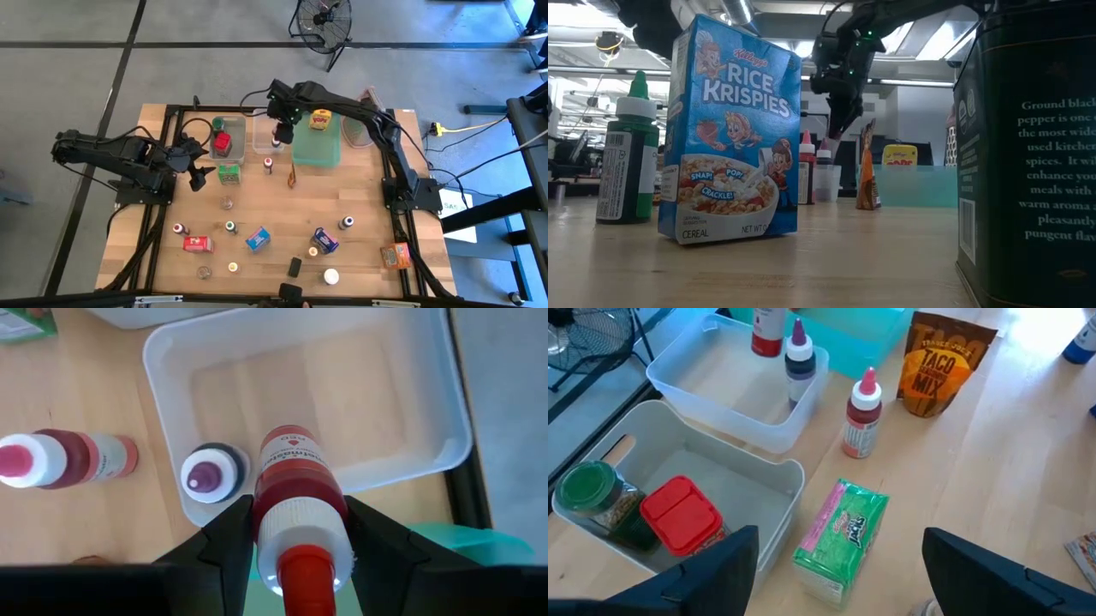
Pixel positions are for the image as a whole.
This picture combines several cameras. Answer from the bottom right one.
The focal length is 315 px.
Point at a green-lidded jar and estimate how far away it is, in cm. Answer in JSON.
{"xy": [590, 492], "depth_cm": 23.4}
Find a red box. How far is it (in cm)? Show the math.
Location: (682, 514)
Edge pixels: (658, 536), (707, 499)
Size in pixels = sqrt((707 - 658)^2 + (536 - 499)^2) = 61 px
True size ≈ 4.7 cm
Distance from the camera = focal length * true size / size in pixels = 315 * 4.7 / 61 = 24.3 cm
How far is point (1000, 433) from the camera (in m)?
0.384
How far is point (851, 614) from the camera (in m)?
0.297
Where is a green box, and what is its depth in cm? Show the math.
Location: (840, 536)
Edge pixels: (811, 528), (865, 552)
Size in pixels = sqrt((865 - 811)^2 + (552 - 528)^2) = 59 px
True size ≈ 3.8 cm
Distance from the camera = focal length * true size / size in pixels = 315 * 3.8 / 59 = 20.3 cm
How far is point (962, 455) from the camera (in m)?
0.371
